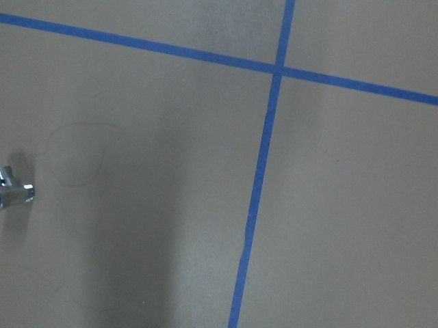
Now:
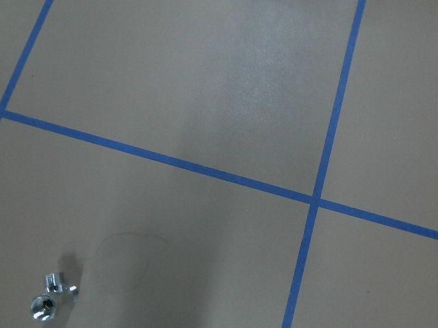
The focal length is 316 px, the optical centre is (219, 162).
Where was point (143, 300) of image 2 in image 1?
[104, 190]
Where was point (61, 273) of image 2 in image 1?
[7, 167]
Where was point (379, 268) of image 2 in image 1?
[348, 135]
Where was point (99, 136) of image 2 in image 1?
[27, 18]
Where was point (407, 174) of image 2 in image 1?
[377, 32]
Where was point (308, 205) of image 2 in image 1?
[270, 75]
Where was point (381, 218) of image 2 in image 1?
[349, 82]
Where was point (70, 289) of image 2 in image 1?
[24, 186]
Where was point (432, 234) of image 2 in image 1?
[403, 94]
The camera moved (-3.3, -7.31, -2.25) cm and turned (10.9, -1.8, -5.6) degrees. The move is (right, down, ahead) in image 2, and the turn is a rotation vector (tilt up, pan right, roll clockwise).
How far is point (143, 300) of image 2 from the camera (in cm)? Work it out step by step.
Same point in image 1: (104, 190)
Lens distortion: small
With the camera's turn undone = (104, 190) rotated by (-10.9, 1.8, 5.6) degrees = (106, 240)
Parallax in y = 240 - 300 = -60 px
Pixels from centre = 240 - 162 = 78 px
Depth = (focal length * move down - pixels from centre * move ahead) / parallax = (316 * (-7.31) - 78 * (-2.25)) / (-60) = (-2309.96 - (-175.5)) / (-60) = -2134.46 / (-60) = 35.6 cm
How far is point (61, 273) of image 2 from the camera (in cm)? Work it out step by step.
Same point in image 1: (7, 167)
Lens distortion: small
With the camera's turn undone = (7, 167) rotated by (-10.9, 1.8, 5.6) degrees = (16, 207)
Parallax in y = 207 - 273 = -66 px
Pixels from centre = 207 - 162 = 45 px
Depth = (focal length * move down - pixels from centre * move ahead) / parallax = (316 * (-7.31) - 45 * (-2.25)) / (-66) = (-2309.96 - (-101.25)) / (-66) = -2208.71 / (-66) = 33.5 cm
